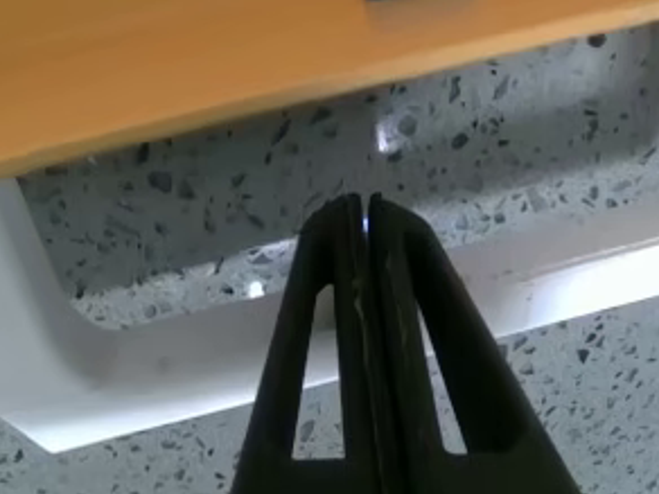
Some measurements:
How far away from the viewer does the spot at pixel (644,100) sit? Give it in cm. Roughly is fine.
15 centimetres
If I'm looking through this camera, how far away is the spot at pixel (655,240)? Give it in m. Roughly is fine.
0.13 metres
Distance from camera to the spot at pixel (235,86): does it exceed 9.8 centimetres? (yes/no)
no
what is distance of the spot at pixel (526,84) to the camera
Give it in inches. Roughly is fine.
6 inches
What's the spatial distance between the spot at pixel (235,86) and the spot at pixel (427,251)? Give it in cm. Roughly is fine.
5 centimetres
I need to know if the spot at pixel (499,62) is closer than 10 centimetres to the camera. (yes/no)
no
